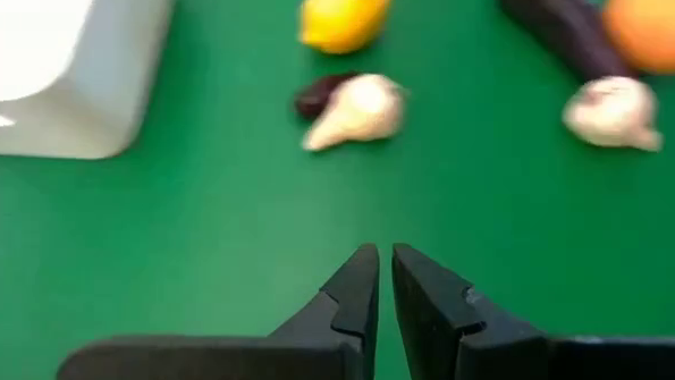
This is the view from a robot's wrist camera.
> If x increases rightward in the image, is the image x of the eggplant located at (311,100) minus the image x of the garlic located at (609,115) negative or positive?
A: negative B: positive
A: negative
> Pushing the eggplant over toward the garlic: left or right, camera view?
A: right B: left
A: right
